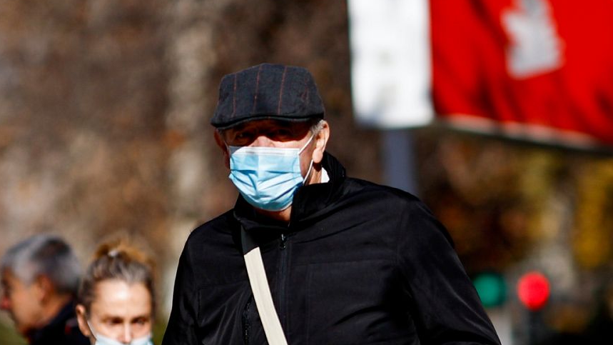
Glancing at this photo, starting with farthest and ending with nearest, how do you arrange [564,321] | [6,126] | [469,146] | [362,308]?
[564,321] > [469,146] > [6,126] > [362,308]

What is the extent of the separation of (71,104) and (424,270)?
90.2ft

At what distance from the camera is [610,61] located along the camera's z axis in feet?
60.4

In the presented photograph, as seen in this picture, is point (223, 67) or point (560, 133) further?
point (223, 67)

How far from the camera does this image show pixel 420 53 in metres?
14.8

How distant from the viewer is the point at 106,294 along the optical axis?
8.50 meters

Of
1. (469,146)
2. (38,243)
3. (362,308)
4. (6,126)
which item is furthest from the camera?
(469,146)

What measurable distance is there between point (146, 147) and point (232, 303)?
29.1m

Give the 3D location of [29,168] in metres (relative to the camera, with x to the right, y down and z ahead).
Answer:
(-3.37, -0.05, 38.19)

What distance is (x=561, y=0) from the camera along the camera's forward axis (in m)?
17.3

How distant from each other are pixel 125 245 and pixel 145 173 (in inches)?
1077

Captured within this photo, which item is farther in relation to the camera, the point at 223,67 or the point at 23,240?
the point at 223,67

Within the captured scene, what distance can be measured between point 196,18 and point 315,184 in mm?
23777

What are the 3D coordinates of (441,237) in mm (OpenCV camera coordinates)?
(296, 143, 6882)

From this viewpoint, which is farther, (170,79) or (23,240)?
(170,79)

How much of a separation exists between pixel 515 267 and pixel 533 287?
73.8 ft

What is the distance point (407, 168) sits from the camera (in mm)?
18180

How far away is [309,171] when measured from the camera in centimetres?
696

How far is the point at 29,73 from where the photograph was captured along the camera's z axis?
116 ft

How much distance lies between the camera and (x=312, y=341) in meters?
6.71

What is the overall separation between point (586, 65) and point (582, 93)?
0.19m

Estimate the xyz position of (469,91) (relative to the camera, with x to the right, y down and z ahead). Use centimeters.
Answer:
(81, -40, 1544)

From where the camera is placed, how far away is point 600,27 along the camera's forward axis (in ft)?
59.7
